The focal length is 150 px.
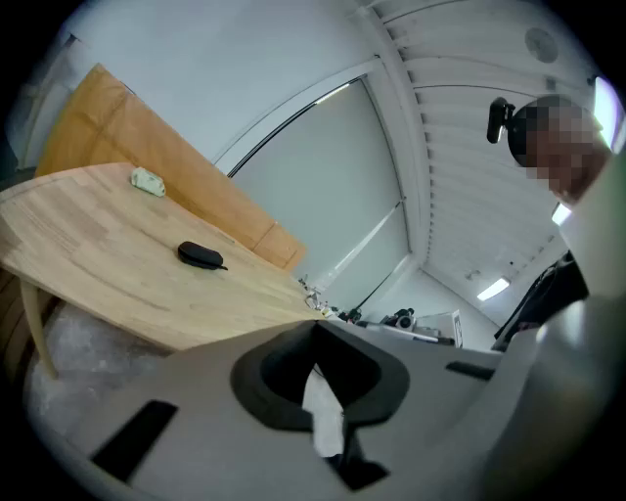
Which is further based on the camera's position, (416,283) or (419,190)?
(416,283)

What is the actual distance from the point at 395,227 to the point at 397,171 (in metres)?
0.99

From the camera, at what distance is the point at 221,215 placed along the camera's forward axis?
0.77 meters

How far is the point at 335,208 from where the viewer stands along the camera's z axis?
149.7 cm

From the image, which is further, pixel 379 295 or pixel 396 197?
pixel 379 295

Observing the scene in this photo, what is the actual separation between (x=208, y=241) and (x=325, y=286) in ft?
5.59

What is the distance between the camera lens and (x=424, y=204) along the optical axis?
6.668 feet

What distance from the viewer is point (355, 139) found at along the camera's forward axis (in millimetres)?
1216

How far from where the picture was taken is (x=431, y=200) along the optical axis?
6.629 feet

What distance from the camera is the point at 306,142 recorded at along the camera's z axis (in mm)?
1013

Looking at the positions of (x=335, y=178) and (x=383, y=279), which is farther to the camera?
(x=383, y=279)

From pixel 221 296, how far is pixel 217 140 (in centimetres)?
79.3

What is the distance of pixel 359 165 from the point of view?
1.40 m

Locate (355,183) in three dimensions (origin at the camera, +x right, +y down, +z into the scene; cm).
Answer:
(44.6, -68.5, 148.0)

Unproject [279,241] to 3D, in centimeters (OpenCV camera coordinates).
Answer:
(-25.9, -4.5, 108.1)

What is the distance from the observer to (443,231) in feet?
7.47

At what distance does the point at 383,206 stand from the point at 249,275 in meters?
1.97
